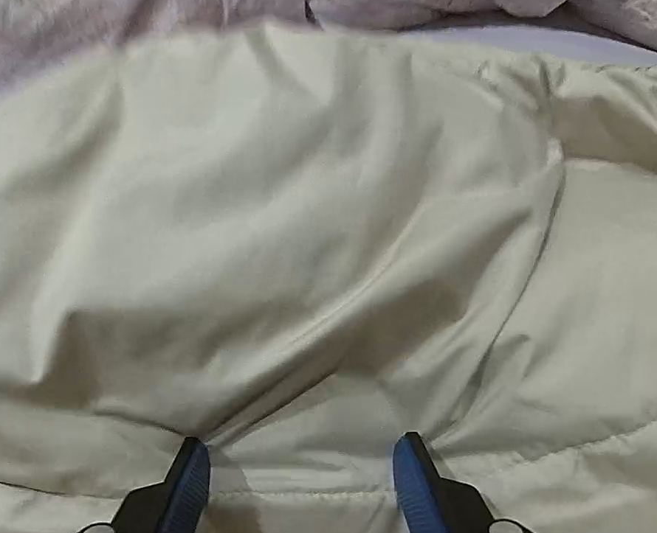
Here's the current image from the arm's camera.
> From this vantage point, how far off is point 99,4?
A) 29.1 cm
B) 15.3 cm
A) 29.1 cm
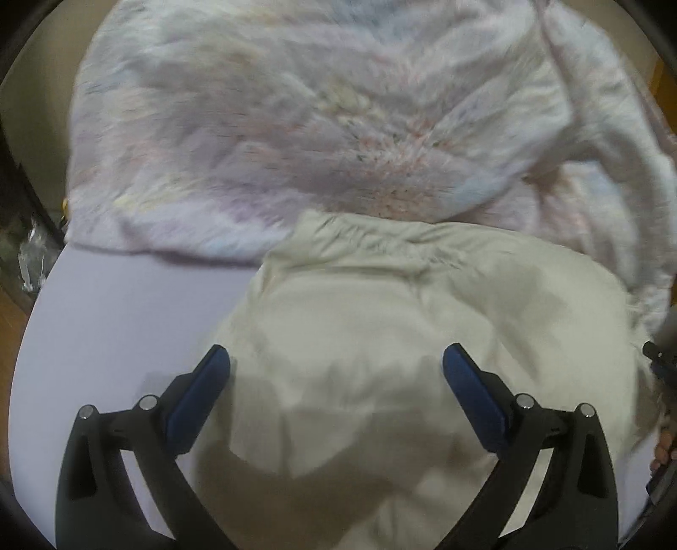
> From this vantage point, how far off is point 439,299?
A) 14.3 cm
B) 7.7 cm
A) 14.3 cm
